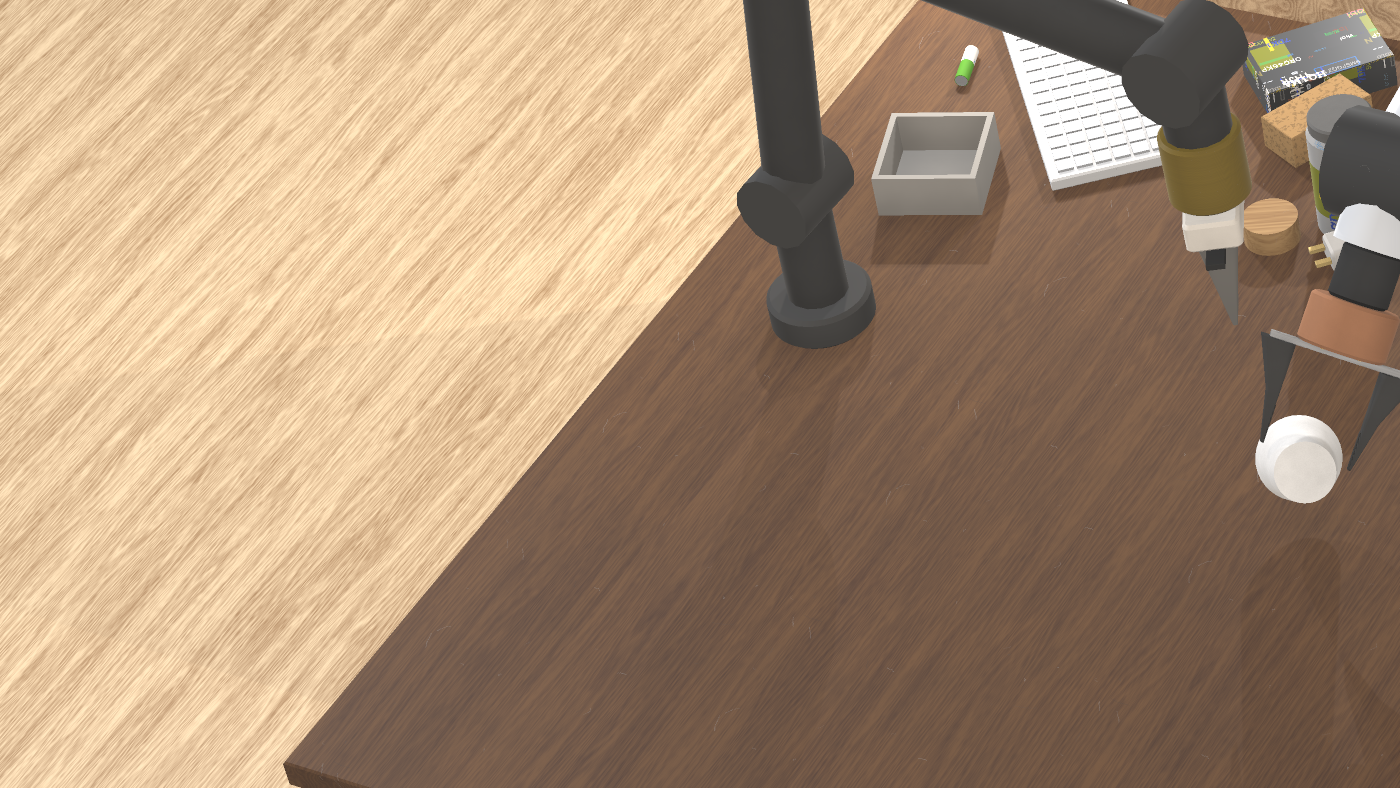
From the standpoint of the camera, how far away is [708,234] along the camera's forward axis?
19.698ft

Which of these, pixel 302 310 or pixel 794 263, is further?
pixel 302 310

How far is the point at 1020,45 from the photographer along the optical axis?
5075 mm

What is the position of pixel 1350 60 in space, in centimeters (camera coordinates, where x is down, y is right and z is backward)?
(-32.7, 63.9, -492.0)

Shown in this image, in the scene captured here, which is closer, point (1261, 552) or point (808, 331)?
point (1261, 552)

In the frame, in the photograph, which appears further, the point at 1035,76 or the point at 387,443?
the point at 387,443

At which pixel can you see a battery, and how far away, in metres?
(966, 65), 5.071 metres

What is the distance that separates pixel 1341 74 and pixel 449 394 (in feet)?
4.470

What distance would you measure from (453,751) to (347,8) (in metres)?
2.217

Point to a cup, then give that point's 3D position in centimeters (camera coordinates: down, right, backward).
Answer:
[1299, 459], at (5.7, 52.3, -437.4)

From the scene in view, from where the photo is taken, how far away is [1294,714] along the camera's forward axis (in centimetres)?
430.0

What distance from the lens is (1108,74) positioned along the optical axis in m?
5.010

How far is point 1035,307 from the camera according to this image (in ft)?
15.687

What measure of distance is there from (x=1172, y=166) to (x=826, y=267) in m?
0.503

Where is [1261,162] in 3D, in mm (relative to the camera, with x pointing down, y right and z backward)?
(-226, 547, -4885)

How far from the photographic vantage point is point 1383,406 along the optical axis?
4.401m

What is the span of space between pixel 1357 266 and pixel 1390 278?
0.032m

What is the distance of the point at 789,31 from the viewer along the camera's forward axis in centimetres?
456.2

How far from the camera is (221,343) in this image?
6020 mm
